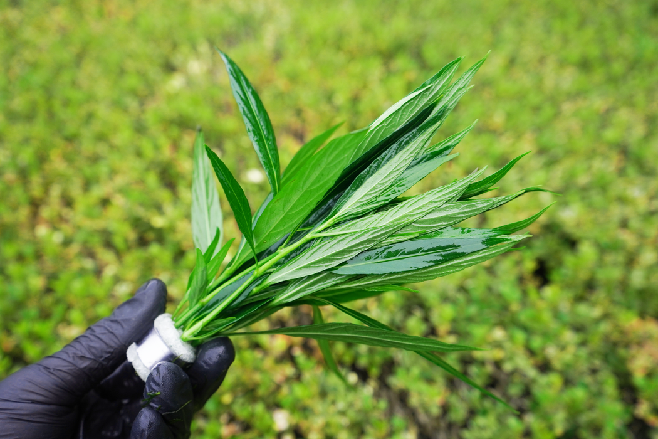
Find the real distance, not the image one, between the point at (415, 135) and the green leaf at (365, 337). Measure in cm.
9.9 centimeters

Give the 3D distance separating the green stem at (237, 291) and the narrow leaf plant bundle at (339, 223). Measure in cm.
6.3 centimeters

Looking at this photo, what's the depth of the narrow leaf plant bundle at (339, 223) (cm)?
20.7 centimeters

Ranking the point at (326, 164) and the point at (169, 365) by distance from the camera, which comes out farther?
the point at (169, 365)

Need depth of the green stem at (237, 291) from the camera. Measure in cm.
21.4 centimeters

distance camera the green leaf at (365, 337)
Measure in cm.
20.3 centimeters

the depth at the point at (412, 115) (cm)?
19.3 centimeters

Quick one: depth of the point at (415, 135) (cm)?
19.6 centimeters

